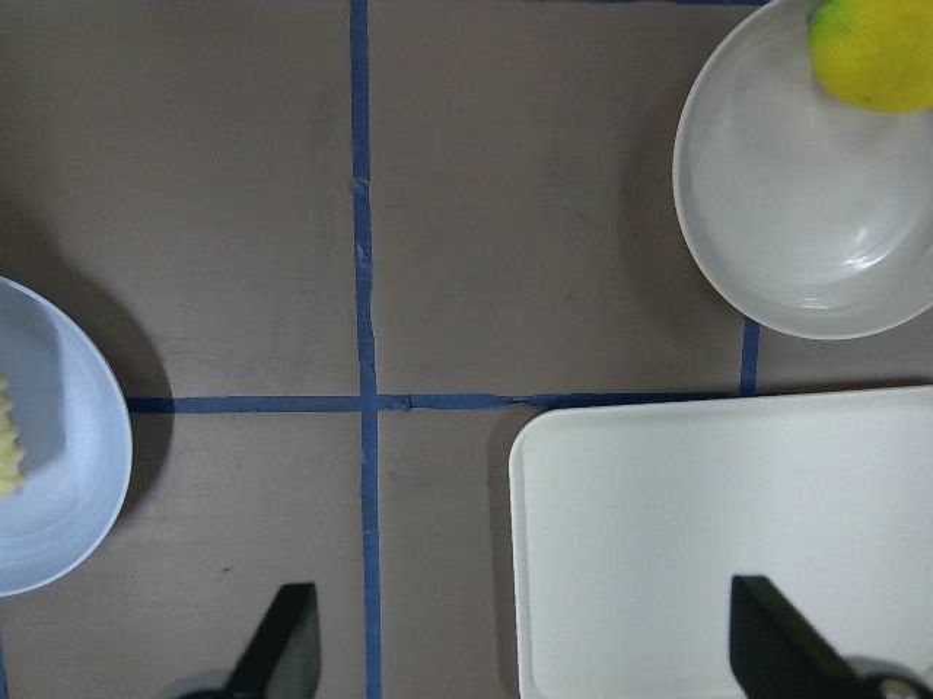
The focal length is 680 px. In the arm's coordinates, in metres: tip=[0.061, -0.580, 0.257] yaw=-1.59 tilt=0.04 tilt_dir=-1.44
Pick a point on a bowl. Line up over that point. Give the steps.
Bowl: at (69, 407)
Where the gripper would land: (474, 397)
Gap right in the image ≈ -0.247 m
Gap up in the image ≈ 0.002 m
Image right, in the arm's axes = (cos(yaw), sin(yaw)) = (cos(-1.59), sin(-1.59)) = (-0.019, -1.000)
Image up, in the arm's axes = (-sin(yaw), cos(yaw)) = (1.000, -0.019)
Move = gap right × image right + gap up × image up = -0.247 × (-0.019, -1.000) + 0.002 × (1.000, -0.019) = (0.007, 0.247) m
Target = tip + move = (0.061, -0.580) + (0.007, 0.247) = (0.068, -0.333) m
Distance to move = √(0.007² + 0.247²) = 0.247 m
Lined up before moving (within 0.02 m)? 0.247 ≥ 0.02, so no
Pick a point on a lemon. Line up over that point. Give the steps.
Lemon: at (869, 44)
Where the gripper would land: (474, 397)
Gap right in the image ≈ 0.203 m
Gap up in the image ≈ 0.188 m
Image right, in the arm's axes = (cos(yaw), sin(yaw)) = (cos(-1.59), sin(-1.59)) = (-0.019, -1.000)
Image up, in the arm's axes = (-sin(yaw), cos(yaw)) = (1.000, -0.019)
Move = gap right × image right + gap up × image up = 0.203 × (-0.019, -1.000) + 0.188 × (1.000, -0.019) = (0.184, -0.207) m
Target = tip + move = (0.061, -0.580) + (0.184, -0.207) = (0.245, -0.787) m
Distance to move = √(0.184² + (-0.207)²) = 0.277 m
Lined up before moving (within 0.02 m)? 0.277 ≥ 0.02, so no
